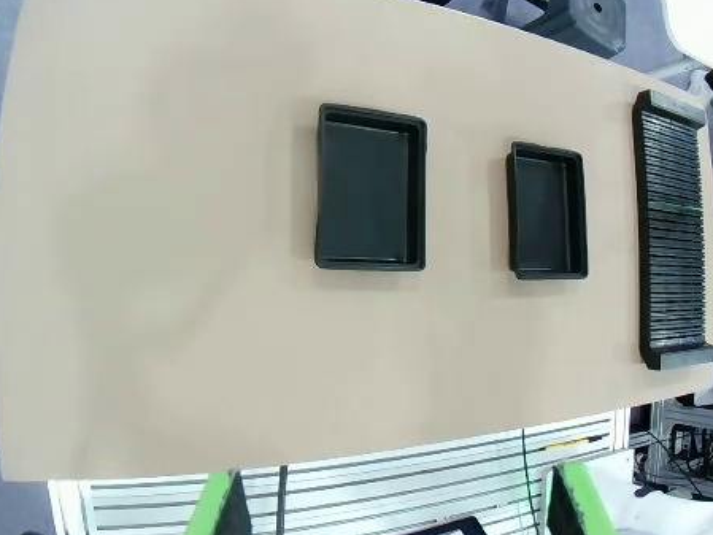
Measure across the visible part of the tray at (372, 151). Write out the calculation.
Physical size: about 12.9 cm
Opposite edges: (320, 186), (425, 187)
Size in pixels = sqrt((425 - 320)^2 + (187 - 186)^2) = 105 px
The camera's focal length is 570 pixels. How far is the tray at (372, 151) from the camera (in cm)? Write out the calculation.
Distance from the camera = focal length * physical size / size in pixels = 570 * 12.9 / 105 = 70.0 cm
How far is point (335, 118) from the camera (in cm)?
64.6
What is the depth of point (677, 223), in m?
0.94
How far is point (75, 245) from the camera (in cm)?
52.4
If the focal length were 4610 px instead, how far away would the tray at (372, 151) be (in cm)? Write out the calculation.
Distance from the camera = focal length * physical size / size in pixels = 4610 * 12.9 / 105 = 566.4 cm
